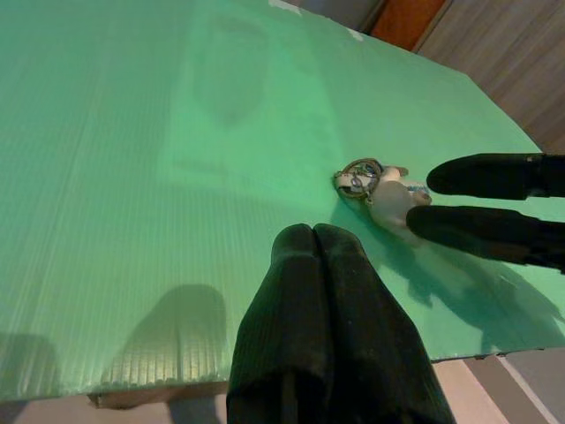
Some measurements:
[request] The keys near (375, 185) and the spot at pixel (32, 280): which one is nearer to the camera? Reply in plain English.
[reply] Between the keys near (375, 185) and the spot at pixel (32, 280), the lens is nearest to the spot at pixel (32, 280).
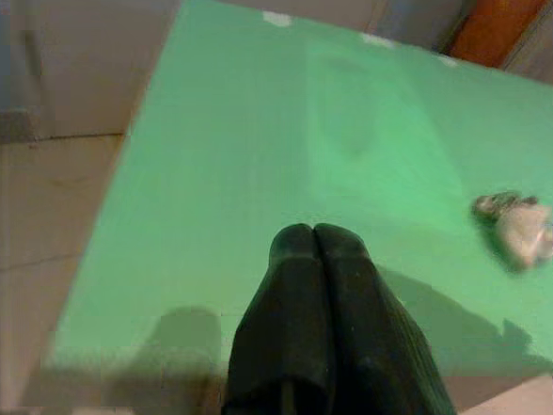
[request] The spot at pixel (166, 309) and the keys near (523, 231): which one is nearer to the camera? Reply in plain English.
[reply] Between the spot at pixel (166, 309) and the keys near (523, 231), the lens is nearest to the spot at pixel (166, 309).
